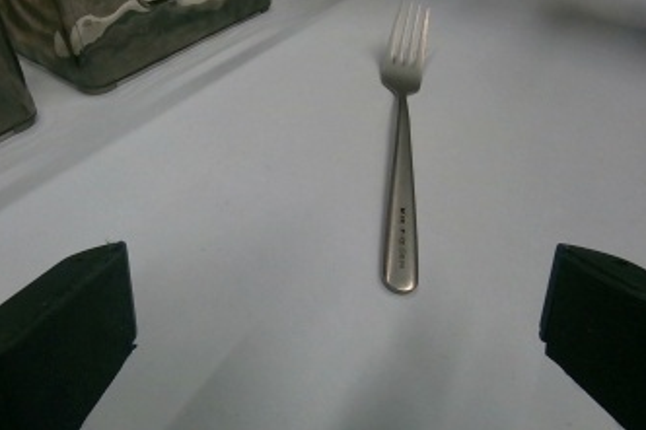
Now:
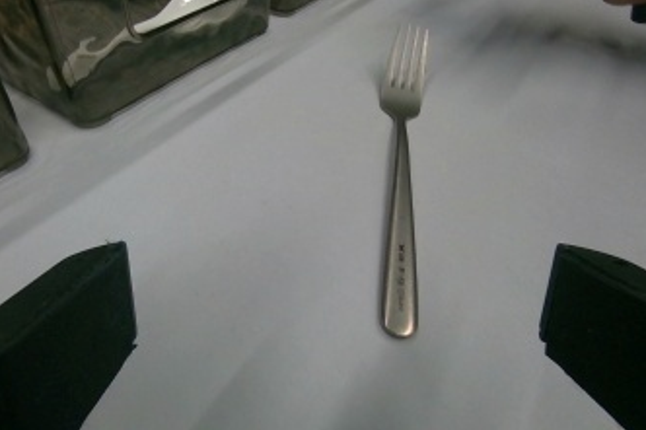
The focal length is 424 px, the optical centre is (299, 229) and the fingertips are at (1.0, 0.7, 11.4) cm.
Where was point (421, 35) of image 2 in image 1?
[422, 13]
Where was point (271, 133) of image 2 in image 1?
[274, 104]
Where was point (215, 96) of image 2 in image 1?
[218, 68]
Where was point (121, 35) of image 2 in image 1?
[129, 3]
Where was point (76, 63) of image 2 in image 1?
[85, 28]
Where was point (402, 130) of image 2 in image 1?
[403, 105]
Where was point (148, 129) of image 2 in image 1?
[154, 97]
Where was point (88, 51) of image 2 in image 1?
[96, 17]
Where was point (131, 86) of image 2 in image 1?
[136, 56]
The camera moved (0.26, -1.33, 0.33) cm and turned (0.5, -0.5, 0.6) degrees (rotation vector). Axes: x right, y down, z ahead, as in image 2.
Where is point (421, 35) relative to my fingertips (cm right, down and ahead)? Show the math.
In image 1: (422, 13)
Lens distortion: small
Corrected for the turn = (422, 13) rotated by (-0.5, 0.5, -0.6) degrees = (423, 16)
Shift in y = 16 − 35 = -19 px
Pixels from centre = 16 − 229 = -213 px
Depth = (focal length × move down − pixels from centre × move ahead) ÷ shift = (424 × (-1.33) − (-213) × 0.33) ÷ (-19) = (-563.92 − (-70.29)) ÷ (-19) = -493.63 ÷ (-19) = 26.0 cm
Right of the camera = (x − centre x) × depth ÷ focal length = (421 − 299) × 26.0 ÷ 424 = 7.5 cm
Down from the camera = (y − centre y) × depth ÷ focal length = (35 − 229) × 26.0 ÷ 424 = -11.9 cm
Offset = (right, down, depth) − fingertips = (7.5, -11.9, 26.0) − (1.0, 0.7, 11.4) = (6.5, -12.6, 14.6) cm
Would closing now pinch that exact spot? no
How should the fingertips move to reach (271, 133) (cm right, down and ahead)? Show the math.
In image 1: (274, 104)
Lens distortion: small
Corrected for the turn = (274, 104) rotated by (-0.5, 0.5, -0.6) degrees = (276, 108)
Shift in y = 108 − 133 = -25 px
Pixels from centre = 108 − 229 = -121 px
Depth = (focal length × move down − pixels from centre × move ahead) ÷ shift = (424 × (-1.33) − (-121) × 0.33) ÷ (-25) = (-563.92 − (-39.93)) ÷ (-25) = -523.99 ÷ (-25) = 21.0 cm
Right of the camera = (x − centre x) × depth ÷ focal length = (271 − 299) × 21.0 ÷ 424 = -1.4 cm
Down from the camera = (y − centre y) × depth ÷ focal length = (133 − 229) × 21.0 ÷ 424 = -4.8 cm
Offset = (right, down, depth) − fingertips = (-1.4, -4.8, 21.0) − (1.0, 0.7, 11.4) = (-2.4, -5.5, 9.6) cm
Would closing now pinch that exact spot? no
